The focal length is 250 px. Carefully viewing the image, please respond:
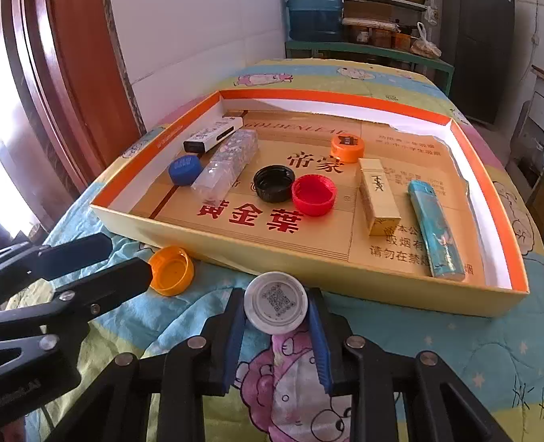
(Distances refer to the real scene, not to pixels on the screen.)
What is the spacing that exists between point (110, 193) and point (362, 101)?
27.4cm

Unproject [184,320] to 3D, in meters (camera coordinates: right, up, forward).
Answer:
(-0.049, -0.055, 0.124)

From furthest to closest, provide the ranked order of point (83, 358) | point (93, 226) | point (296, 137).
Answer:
1. point (296, 137)
2. point (93, 226)
3. point (83, 358)

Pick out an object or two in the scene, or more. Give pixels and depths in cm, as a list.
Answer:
- turquoise lighter (437, 228): 13.3 cm
- white bottle cap (276, 301): 11.4 cm
- orange cap (171, 270): 14.3 cm

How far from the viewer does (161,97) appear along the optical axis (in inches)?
13.22

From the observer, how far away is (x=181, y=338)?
11.6cm

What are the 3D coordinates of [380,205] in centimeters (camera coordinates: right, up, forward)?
(6.8, 1.0, 14.3)

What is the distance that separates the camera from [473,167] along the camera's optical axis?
16.4cm

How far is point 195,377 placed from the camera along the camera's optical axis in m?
0.063

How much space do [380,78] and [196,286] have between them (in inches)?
21.39

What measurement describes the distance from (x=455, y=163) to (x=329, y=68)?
16.93 inches

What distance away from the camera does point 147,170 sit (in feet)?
0.678

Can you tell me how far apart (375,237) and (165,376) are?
140mm

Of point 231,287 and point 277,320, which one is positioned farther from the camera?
point 231,287

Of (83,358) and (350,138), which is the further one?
(350,138)

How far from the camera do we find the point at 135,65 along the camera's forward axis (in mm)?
263

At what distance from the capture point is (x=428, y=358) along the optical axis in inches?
2.38

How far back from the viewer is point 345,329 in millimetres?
86
